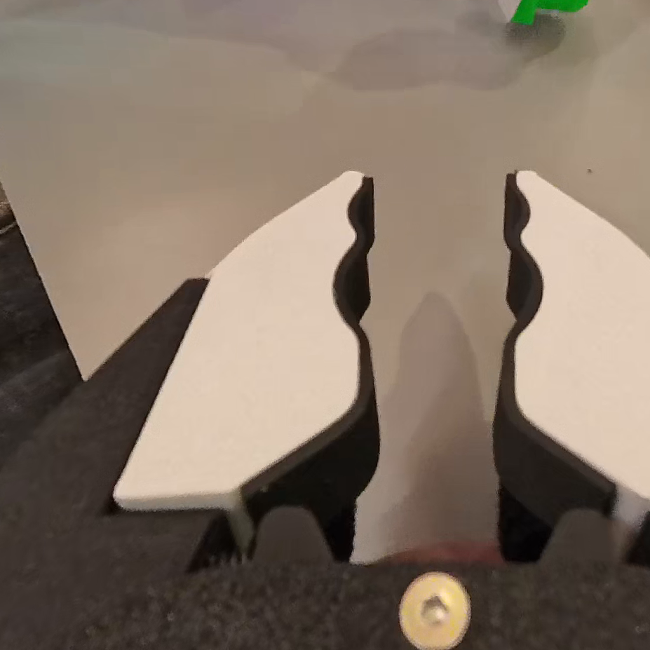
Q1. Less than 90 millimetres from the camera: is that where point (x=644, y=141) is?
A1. no

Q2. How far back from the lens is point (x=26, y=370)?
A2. approx. 301 millimetres

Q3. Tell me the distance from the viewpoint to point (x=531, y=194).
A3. approx. 106 millimetres

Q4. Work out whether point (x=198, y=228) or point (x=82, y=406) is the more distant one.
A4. point (x=198, y=228)

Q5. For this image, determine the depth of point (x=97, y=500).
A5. approx. 72 millimetres

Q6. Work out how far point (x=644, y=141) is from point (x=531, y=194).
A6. approx. 124 millimetres

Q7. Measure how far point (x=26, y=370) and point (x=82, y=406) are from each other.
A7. approx. 242 millimetres

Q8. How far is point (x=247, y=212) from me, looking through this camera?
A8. approx. 225 millimetres

